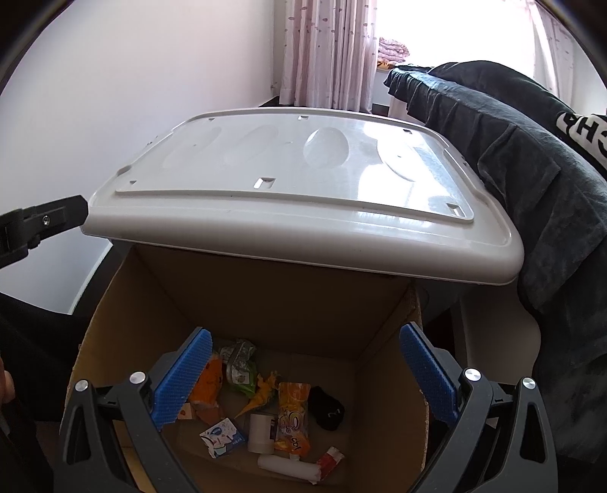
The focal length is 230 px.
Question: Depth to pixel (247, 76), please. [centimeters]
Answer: Its depth is about 112.5 centimeters.

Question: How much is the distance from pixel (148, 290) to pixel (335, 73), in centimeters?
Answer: About 199.3 centimeters apart.

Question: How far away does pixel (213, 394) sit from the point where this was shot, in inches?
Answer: Somewhere near 14.2 inches.

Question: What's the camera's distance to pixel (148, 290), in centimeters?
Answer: About 28.8 centimeters from the camera.

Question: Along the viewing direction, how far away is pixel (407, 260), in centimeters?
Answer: I'd estimate 18.2 centimeters.

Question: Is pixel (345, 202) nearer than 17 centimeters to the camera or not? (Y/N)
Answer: N.

